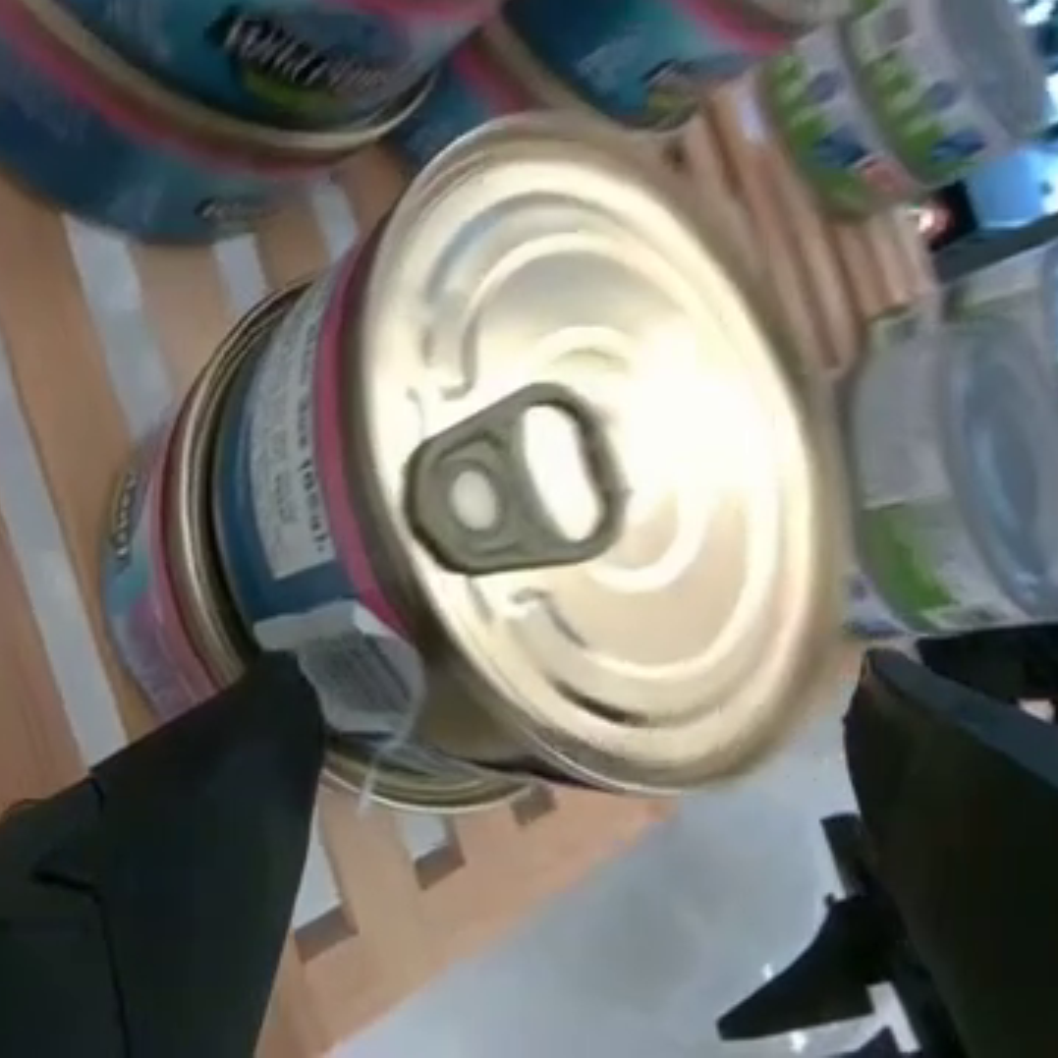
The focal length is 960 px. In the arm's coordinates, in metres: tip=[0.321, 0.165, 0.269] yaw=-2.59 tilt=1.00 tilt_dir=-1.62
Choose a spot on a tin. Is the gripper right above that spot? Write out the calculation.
Tin: at (971, 455)
Spot straight below the gripper: (574, 704)
Offset right in the image: about 0.167 m
Offset up in the image: about 0.097 m
Image right, in the arm's axes = (cos(yaw), sin(yaw)) = (cos(-2.59), sin(-2.59)) = (-0.852, -0.524)
Image up, in the arm's axes = (-sin(yaw), cos(yaw)) = (0.524, -0.852)
Move = offset right * image right + offset up * image up = 0.167 * (-0.852, -0.524) + 0.097 * (0.524, -0.852) = (-0.091, -0.170) m
Goal = tip + move = (0.321, 0.165) + (-0.091, -0.170) = (0.230, -0.005) m
Distance to move = sqrt((-0.091)^2 + (-0.170)^2) = 0.193 m
Lined up (within 0.02 m)? 0.193 >= 0.02, so no
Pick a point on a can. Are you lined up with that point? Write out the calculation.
Can: at (151, 163)
Spot straight below the gripper: (574, 704)
Offset right in the image: about -0.045 m
Offset up in the image: about 0.087 m
Image right, in the arm's axes = (cos(yaw), sin(yaw)) = (cos(-2.59), sin(-2.59)) = (-0.852, -0.524)
Image up, in the arm's axes = (-sin(yaw), cos(yaw)) = (0.524, -0.852)
Move = offset right * image right + offset up * image up = -0.045 * (-0.852, -0.524) + 0.087 * (0.524, -0.852) = (0.084, -0.051) m
Goal = tip + move = (0.321, 0.165) + (0.084, -0.051) = (0.405, 0.114) m
Distance to move = sqrt(0.084^2 + (-0.051)^2) = 0.098 m
Lined up (within 0.02 m)? 0.098 >= 0.02, so no
